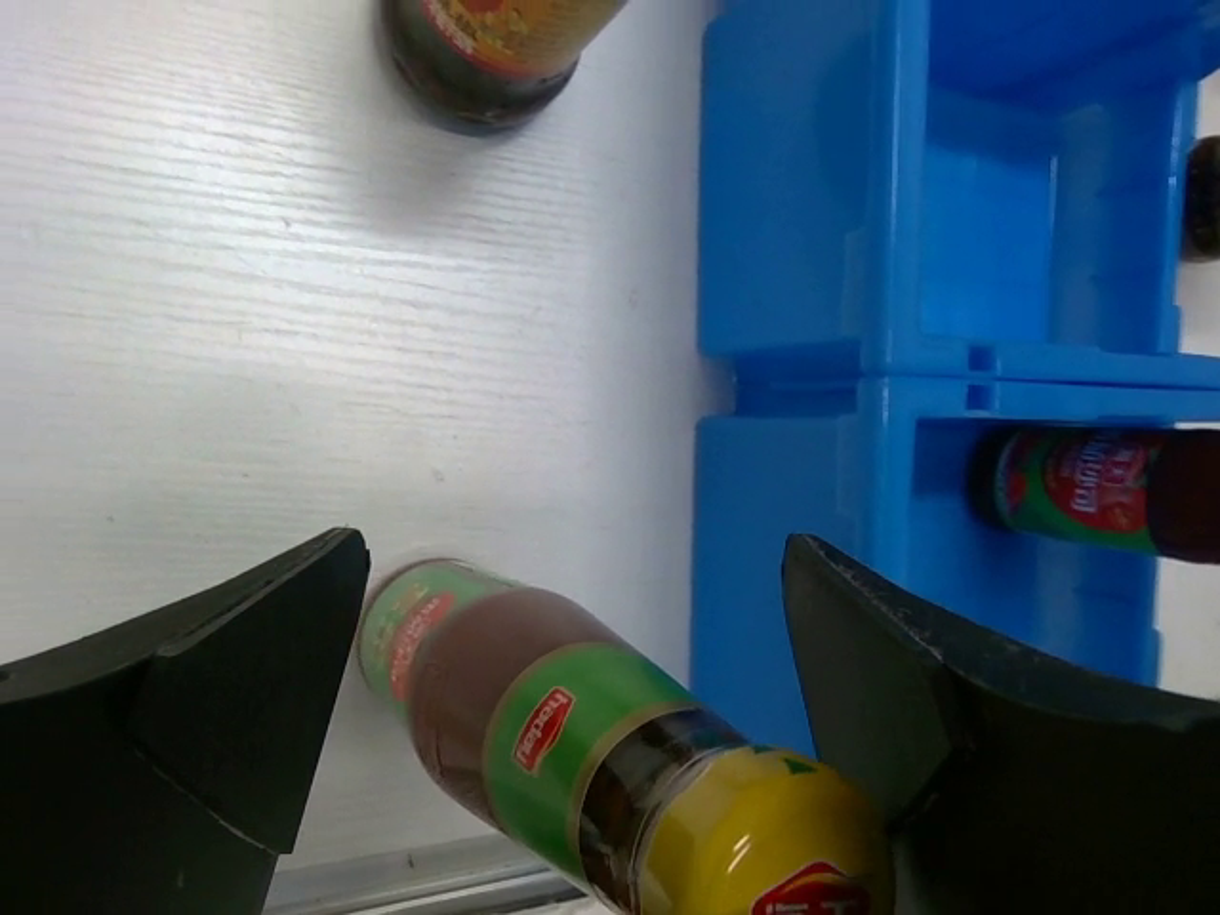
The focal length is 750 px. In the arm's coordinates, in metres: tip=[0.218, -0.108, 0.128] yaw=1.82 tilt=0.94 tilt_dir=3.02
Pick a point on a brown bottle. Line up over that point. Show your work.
Brown bottle: at (485, 61)
Going straight down, the gripper lands at: (429, 502)
Gap right in the picture ≈ 0.005 m
Gap up in the picture ≈ 0.129 m
Picture right, in the arm's axes = (cos(yaw), sin(yaw)) = (cos(1.82), sin(1.82)) = (-0.247, 0.969)
Picture up, in the arm's axes = (-sin(yaw), cos(yaw)) = (-0.969, -0.247)
Move = gap right × picture right + gap up × picture up = 0.005 × (-0.247, 0.969) + 0.129 × (-0.969, -0.247) = (-0.126, -0.027) m
Goal = tip + move = (0.218, -0.108) + (-0.126, -0.027) = (0.092, -0.135) m
Length of the move = √((-0.126)² + (-0.027)²) = 0.129 m
Lined up already (within 0.02 m)? 0.129 ≥ 0.02, so no
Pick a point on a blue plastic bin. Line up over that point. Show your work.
Blue plastic bin: at (942, 180)
Going straight down, the gripper lands at: (429, 502)
Gap right in the picture ≈ 0.235 m
Gap up in the picture ≈ 0.140 m
Picture right, in the arm's axes = (cos(yaw), sin(yaw)) = (cos(1.82), sin(1.82)) = (-0.247, 0.969)
Picture up, in the arm's axes = (-sin(yaw), cos(yaw)) = (-0.969, -0.247)
Move = gap right × picture right + gap up × picture up = 0.235 × (-0.247, 0.969) + 0.140 × (-0.969, -0.247) = (-0.194, 0.193) m
Goal = tip + move = (0.218, -0.108) + (-0.194, 0.193) = (0.024, 0.085) m
Length of the move = √((-0.194)² + 0.193²) = 0.274 m
Lined up already (within 0.02 m)? 0.274 ≥ 0.02, so no
